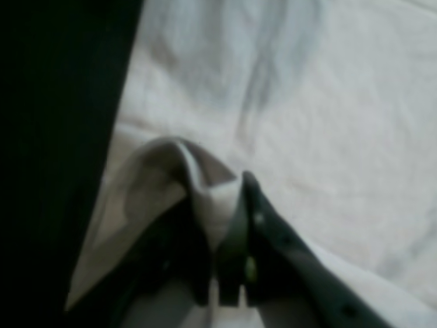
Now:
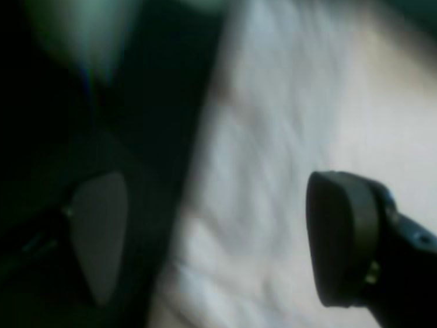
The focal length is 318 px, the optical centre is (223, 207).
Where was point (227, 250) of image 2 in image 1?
[188, 110]
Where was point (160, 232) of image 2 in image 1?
[94, 89]
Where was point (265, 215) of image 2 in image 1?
[236, 63]
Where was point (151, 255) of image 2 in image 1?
[85, 121]
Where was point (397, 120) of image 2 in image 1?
out of view
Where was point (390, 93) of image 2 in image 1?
out of view
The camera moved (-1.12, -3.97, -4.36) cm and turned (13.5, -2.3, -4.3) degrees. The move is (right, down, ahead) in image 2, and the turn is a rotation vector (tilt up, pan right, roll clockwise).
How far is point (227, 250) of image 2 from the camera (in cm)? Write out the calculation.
Match in image 1: (188, 110)
Lens distortion: small
With the camera's turn undone = (188, 110) rotated by (-13.5, 2.3, 4.3) degrees = (206, 186)
Shift in y = 186 - 250 = -64 px
Pixels from centre = 186 - 207 = -21 px
Depth = (focal length * move down - pixels from centre * move ahead) / shift = (318 * (-3.97) - (-21) * (-4.36)) / (-64) = (-1262.46 - 91.56) / (-64) = -1354.02 / (-64) = 21.2 cm
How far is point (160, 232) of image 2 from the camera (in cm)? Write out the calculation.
Match in image 1: (94, 89)
Lens distortion: small
With the camera's turn undone = (94, 89) rotated by (-13.5, 2.3, 4.3) degrees = (121, 162)
Shift in y = 162 - 232 = -70 px
Pixels from centre = 162 - 207 = -45 px
Depth = (focal length * move down - pixels from centre * move ahead) / shift = (318 * (-3.97) - (-45) * (-4.36)) / (-70) = (-1262.46 - 196.2) / (-70) = -1458.66 / (-70) = 20.8 cm
